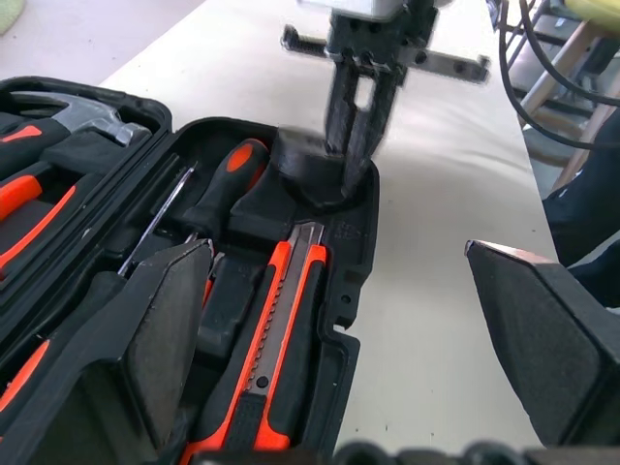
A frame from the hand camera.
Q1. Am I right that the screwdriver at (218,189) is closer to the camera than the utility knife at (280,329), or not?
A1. no

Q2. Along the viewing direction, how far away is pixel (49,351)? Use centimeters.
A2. Estimated at 15.1 centimeters.

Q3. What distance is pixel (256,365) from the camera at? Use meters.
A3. Close to 0.164 meters.

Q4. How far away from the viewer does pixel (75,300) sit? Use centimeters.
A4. The depth is 17.6 centimeters.

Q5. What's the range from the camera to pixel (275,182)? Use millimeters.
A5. Somewhere near 240 millimeters.

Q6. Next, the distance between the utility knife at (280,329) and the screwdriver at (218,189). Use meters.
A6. It's about 0.097 meters.

